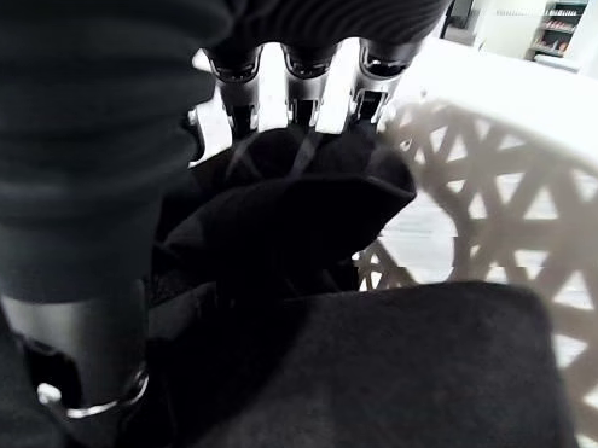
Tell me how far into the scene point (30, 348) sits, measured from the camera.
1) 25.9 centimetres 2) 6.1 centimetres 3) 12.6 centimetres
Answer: 2
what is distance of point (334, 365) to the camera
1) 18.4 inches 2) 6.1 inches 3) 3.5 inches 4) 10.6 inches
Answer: 3
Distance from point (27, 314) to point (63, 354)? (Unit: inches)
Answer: 0.4 inches
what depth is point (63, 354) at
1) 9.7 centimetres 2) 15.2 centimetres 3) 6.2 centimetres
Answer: 3
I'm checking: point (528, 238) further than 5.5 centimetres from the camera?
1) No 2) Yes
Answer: 2
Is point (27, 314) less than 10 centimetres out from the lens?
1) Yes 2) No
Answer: 1
